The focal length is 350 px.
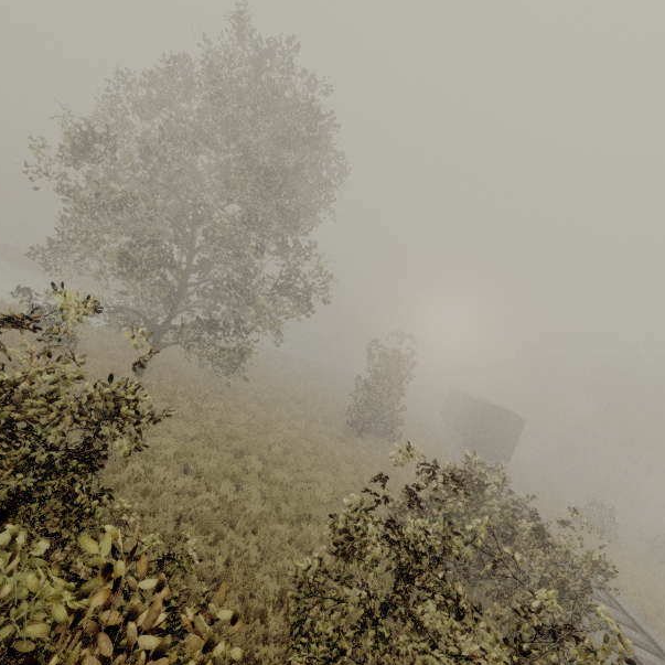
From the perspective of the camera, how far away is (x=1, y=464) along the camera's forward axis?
3.25m

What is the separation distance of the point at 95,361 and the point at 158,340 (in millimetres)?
2758

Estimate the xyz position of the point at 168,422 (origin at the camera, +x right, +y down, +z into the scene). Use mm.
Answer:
(-5918, 3272, 12798)

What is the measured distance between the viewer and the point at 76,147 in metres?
10.2

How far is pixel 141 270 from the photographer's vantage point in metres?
12.5

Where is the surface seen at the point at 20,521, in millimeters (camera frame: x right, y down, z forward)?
(-3002, 1818, 3432)

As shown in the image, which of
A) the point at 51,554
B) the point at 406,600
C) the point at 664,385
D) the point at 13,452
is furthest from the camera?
the point at 664,385

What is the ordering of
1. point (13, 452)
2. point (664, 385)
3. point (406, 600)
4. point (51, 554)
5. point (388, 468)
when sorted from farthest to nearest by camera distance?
1. point (664, 385)
2. point (388, 468)
3. point (406, 600)
4. point (51, 554)
5. point (13, 452)

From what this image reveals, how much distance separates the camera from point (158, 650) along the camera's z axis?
7.04 ft

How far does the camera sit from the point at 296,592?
293 inches

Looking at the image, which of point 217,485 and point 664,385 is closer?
point 217,485

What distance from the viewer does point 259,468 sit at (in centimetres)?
1199

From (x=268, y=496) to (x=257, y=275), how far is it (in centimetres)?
847

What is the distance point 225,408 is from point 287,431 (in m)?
3.39

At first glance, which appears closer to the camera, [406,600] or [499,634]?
[499,634]

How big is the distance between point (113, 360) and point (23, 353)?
3796 mm

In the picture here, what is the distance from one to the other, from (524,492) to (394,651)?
27507mm

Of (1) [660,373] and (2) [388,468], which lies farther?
(1) [660,373]

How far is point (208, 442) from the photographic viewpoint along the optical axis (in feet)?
43.2
